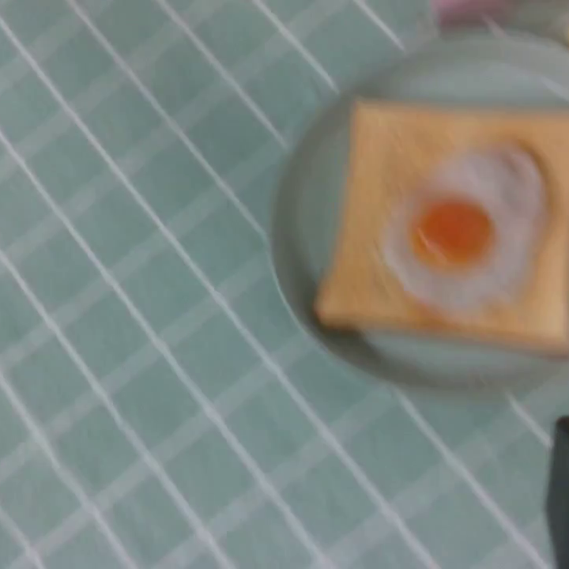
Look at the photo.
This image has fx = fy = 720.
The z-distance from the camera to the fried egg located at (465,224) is thirty-three centimetres.
